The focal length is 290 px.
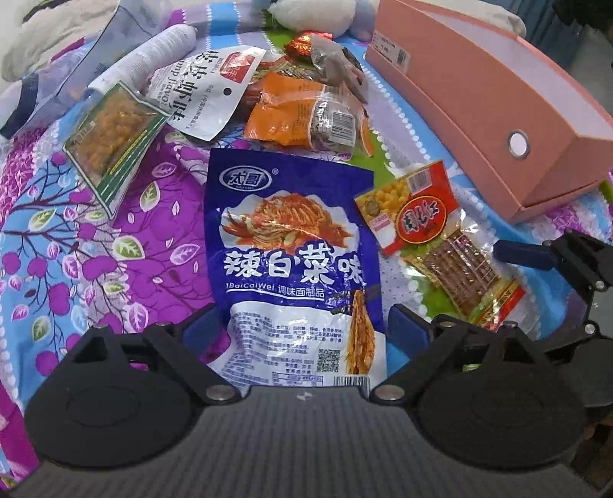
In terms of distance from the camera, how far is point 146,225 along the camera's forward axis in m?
0.195

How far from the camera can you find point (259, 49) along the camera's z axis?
0.797ft

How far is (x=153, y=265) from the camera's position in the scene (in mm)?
180

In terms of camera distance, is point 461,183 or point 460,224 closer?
point 460,224

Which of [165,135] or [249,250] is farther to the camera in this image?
[165,135]

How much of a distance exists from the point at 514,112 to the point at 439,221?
12.1 cm

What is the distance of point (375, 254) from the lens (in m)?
0.185

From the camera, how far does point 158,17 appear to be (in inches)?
11.57

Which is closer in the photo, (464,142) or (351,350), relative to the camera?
(351,350)

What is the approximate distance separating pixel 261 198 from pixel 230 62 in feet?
0.549

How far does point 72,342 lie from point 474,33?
0.650 metres

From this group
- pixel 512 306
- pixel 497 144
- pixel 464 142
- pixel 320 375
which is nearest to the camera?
pixel 320 375

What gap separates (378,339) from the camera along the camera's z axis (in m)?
0.153

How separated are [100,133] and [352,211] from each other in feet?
0.814

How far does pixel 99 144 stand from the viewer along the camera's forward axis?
211 mm

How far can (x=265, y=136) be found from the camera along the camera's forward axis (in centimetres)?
23.4

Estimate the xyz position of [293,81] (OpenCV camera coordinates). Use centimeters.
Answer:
(-1.3, -16.0, 25.8)

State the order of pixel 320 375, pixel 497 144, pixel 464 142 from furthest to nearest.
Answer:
pixel 464 142 → pixel 497 144 → pixel 320 375

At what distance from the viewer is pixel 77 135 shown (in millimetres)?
212

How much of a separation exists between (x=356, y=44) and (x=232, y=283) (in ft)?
1.481

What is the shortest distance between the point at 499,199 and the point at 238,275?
0.235m

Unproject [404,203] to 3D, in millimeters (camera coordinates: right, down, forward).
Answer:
(72, -27, 201)

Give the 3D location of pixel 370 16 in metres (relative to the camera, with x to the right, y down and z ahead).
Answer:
(0.111, -0.385, 0.374)
